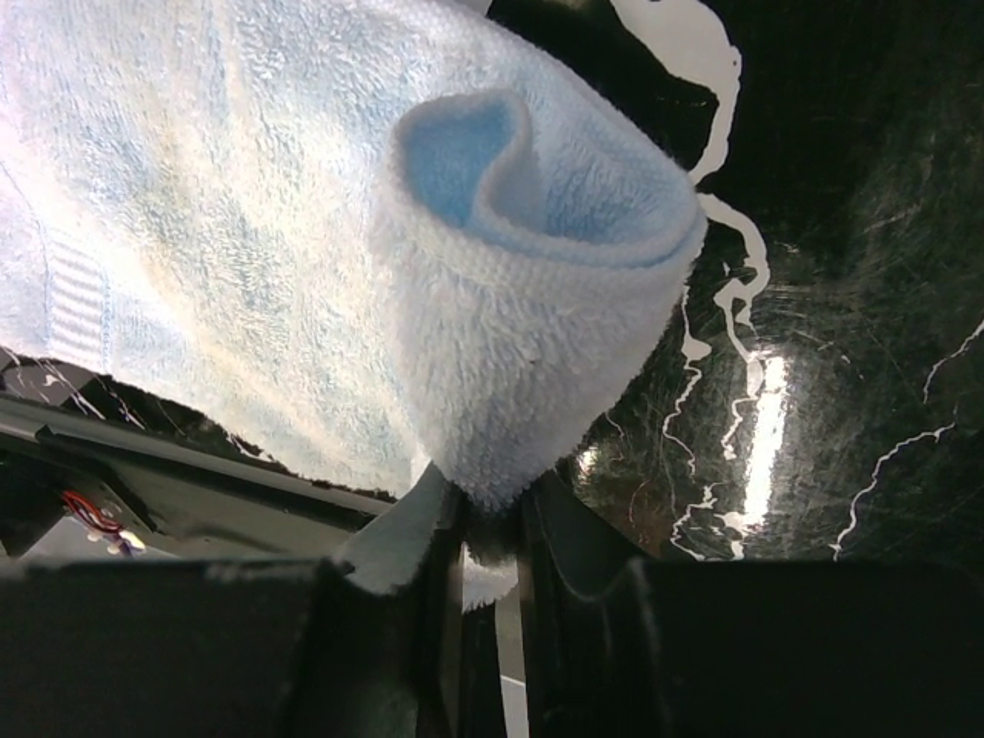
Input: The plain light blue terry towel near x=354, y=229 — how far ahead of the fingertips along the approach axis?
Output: Still 0.04 meters.
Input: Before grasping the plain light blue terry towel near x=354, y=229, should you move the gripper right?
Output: No
